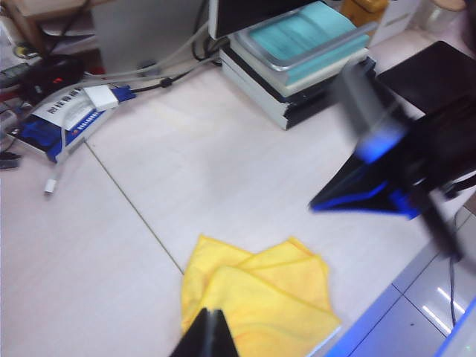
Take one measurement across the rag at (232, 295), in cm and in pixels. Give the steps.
True span ≈ 21.0 cm
Edges: (180, 295), (329, 297)
Apparent span = √((329 - 180)² + (297 - 295)²) = 149 px
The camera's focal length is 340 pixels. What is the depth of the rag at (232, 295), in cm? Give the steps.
Depth = focal length × true span / apparent span = 340 × 21.0 / 149 = 47.9 cm
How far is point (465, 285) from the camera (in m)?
1.425
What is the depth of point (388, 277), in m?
0.521
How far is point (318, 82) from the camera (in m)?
0.695
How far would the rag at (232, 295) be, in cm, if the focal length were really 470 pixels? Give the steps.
Depth = focal length × true span / apparent span = 470 × 21.0 / 149 = 66.2 cm
